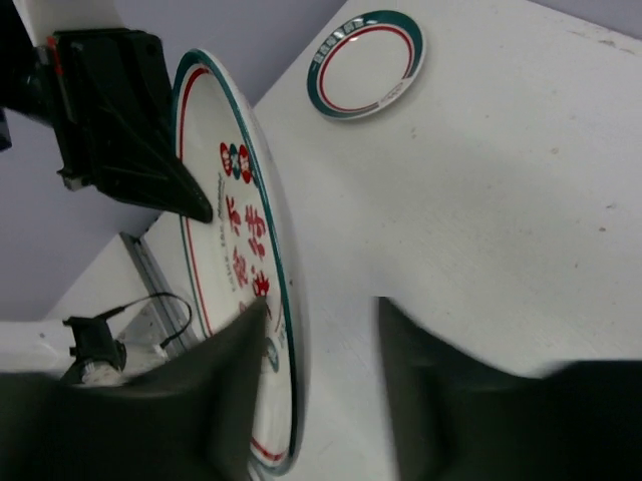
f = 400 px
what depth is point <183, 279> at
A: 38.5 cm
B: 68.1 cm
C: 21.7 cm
B: 68.1 cm
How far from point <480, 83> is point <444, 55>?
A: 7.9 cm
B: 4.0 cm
A: 7.9 cm
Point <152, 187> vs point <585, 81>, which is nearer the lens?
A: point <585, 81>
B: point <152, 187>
B: point <152, 187>
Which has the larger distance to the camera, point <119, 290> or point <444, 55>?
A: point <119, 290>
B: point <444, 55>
A: point <119, 290>
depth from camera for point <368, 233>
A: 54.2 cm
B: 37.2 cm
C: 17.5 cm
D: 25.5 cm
A: 54.2 cm
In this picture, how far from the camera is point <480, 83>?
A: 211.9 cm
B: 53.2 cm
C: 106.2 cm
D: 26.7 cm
B: 53.2 cm
